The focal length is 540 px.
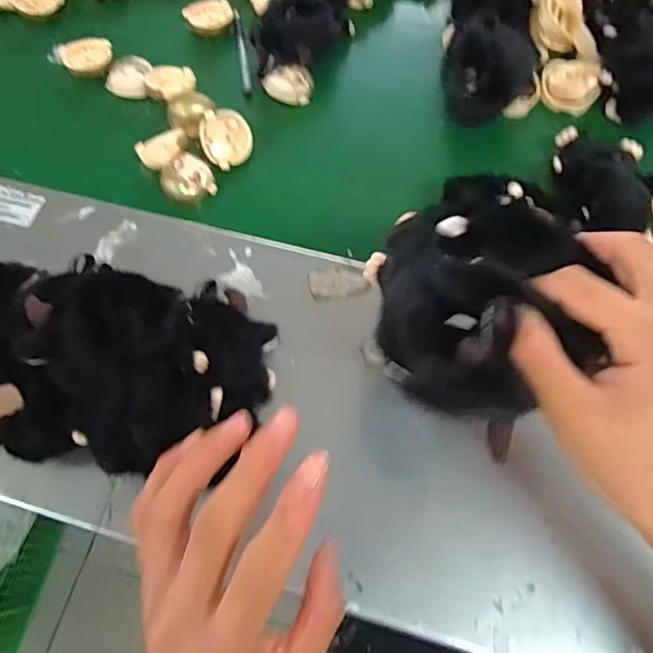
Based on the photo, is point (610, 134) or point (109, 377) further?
point (610, 134)

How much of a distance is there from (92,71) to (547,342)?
52.3 centimetres

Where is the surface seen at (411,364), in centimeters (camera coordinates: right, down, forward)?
(4.1, 1.7, 26.8)

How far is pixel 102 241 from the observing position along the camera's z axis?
452 millimetres

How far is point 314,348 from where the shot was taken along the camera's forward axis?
418mm

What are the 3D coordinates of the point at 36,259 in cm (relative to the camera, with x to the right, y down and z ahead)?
(-24.0, -5.7, 44.3)

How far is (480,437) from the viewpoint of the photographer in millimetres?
391

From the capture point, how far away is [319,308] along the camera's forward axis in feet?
1.408

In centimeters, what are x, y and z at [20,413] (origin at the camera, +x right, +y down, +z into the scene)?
(-20.7, 5.7, 37.3)

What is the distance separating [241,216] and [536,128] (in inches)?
11.95

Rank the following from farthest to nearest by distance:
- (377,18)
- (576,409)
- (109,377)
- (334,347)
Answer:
1. (377,18)
2. (334,347)
3. (109,377)
4. (576,409)

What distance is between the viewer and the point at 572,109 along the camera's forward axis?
0.522 metres

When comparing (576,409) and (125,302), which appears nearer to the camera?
(576,409)

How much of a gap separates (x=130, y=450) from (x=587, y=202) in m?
0.392

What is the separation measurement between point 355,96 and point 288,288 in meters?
0.255

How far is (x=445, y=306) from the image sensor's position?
27.4 cm

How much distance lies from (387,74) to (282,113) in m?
0.131

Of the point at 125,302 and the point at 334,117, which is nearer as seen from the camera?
the point at 125,302

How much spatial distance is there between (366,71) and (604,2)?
24.2 centimetres

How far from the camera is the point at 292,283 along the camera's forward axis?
0.440 metres

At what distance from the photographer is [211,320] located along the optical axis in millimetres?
387

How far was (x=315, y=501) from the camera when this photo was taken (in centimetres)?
22.1

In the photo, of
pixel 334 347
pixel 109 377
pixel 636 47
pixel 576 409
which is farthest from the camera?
pixel 636 47
